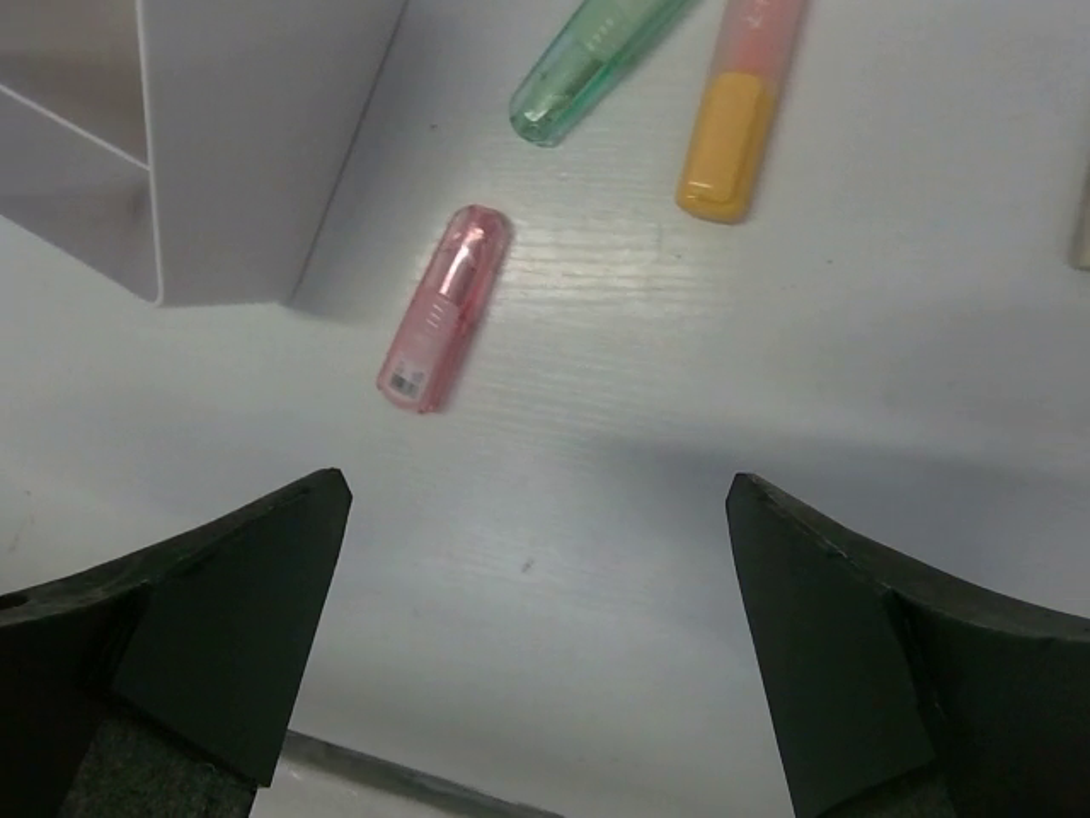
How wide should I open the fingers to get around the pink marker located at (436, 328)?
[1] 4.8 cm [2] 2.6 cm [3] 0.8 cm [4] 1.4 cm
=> 2
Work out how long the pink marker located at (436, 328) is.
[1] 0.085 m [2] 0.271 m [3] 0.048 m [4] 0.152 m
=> 1
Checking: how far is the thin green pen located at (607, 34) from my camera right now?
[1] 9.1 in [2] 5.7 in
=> 1
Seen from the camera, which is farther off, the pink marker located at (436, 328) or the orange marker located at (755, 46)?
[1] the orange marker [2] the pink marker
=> 2
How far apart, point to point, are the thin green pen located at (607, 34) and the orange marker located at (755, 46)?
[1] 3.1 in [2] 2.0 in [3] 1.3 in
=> 2
